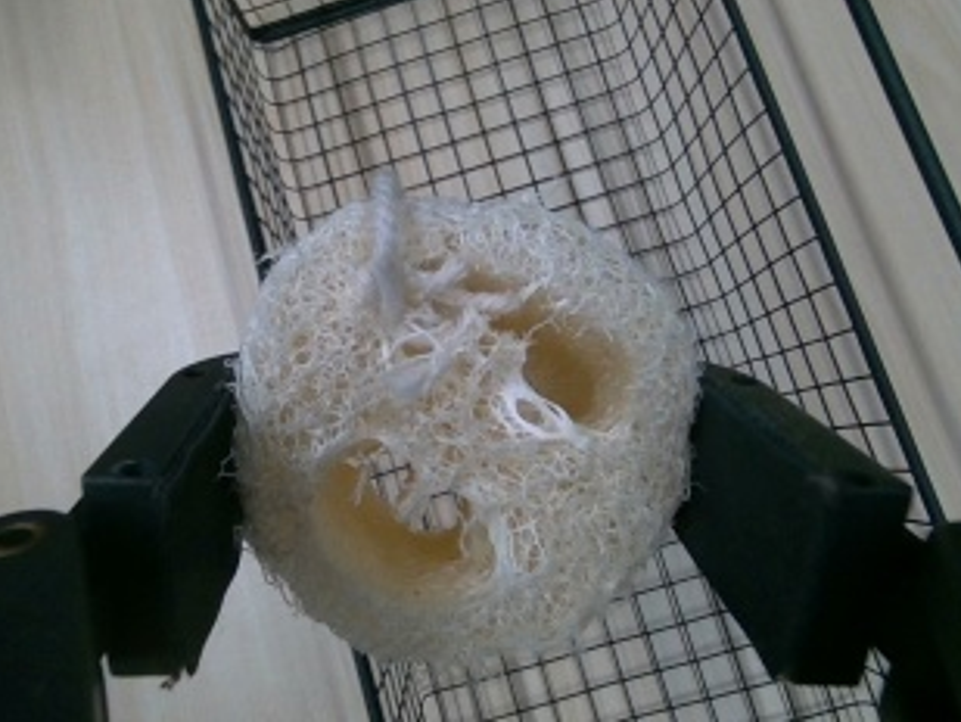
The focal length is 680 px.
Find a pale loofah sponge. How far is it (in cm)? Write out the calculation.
Position in the image: (468, 371)
Opposite edges: (420, 659), (503, 202)
Span in pixels = √((503 − 420)² + (659 − 202)²) = 464 px
Real span ≈ 5.0 cm
Distance from the camera = focal length × real span ÷ span in pixels = 680 × 5.0 ÷ 464 = 7.3 cm
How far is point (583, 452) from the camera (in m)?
0.070
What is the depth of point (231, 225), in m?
0.276
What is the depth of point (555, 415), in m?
0.070
